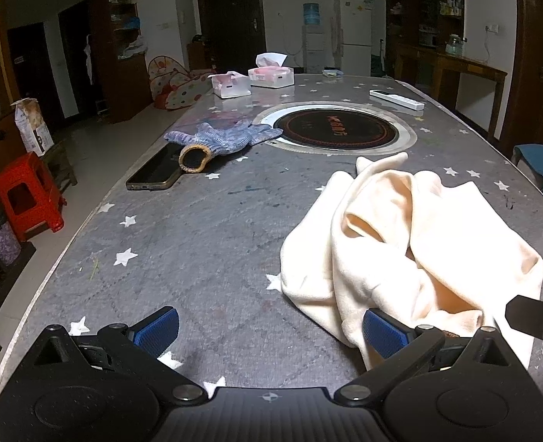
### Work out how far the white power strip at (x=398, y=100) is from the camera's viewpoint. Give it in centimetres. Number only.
63.9

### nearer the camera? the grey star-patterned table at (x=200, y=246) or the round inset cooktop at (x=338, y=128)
grey star-patterned table

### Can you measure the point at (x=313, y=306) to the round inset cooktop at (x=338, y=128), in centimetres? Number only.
40.9

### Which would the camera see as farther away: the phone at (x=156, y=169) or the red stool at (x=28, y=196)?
red stool

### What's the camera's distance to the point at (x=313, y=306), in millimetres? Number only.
195

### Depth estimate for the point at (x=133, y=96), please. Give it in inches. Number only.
130.0

